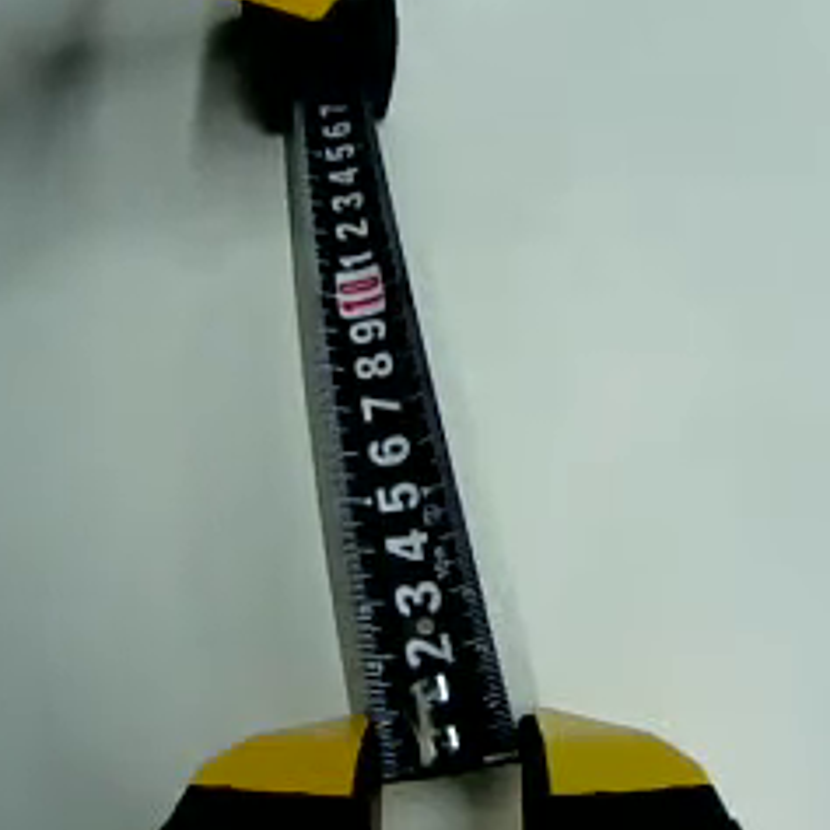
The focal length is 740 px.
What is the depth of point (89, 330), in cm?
17.8
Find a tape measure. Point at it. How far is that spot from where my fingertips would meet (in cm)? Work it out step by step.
Where the fingertips would meet: at (447, 708), depth ≈ 12.5 cm
Tape measure: at (404, 569), depth ≈ 12.9 cm
Ahead = object depth - fingertip depth = 12.9 - 12.5 = 0.4 cm
Right of the fingertips ≈ -0.8 cm
Down from the fingertips ≈ -2.6 cm
Total distance = √(ahead² + right² + down²) = √(0.4² + (-0.8)² + (-2.6)²) = 2.7 cm
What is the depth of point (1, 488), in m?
0.154
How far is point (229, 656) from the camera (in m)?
0.134
